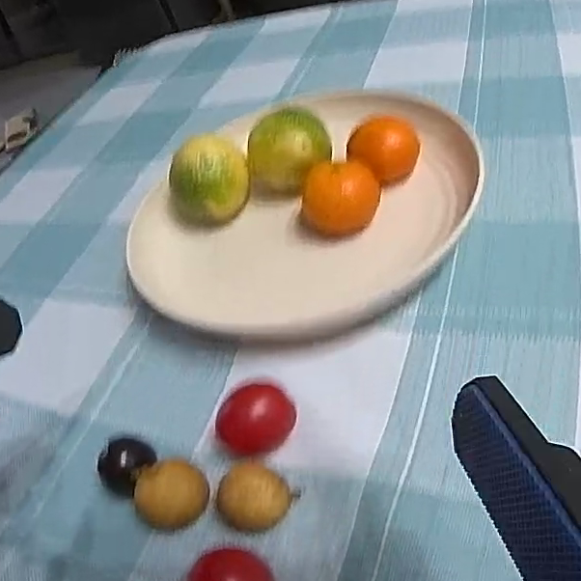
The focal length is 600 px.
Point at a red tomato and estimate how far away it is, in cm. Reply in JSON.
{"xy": [257, 418], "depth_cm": 21.0}
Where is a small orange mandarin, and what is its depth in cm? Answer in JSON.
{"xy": [343, 196], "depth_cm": 28.3}
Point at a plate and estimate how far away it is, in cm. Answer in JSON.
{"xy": [262, 274], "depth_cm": 30.1}
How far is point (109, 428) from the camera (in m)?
0.26
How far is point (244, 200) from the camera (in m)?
0.34
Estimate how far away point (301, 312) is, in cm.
27.0
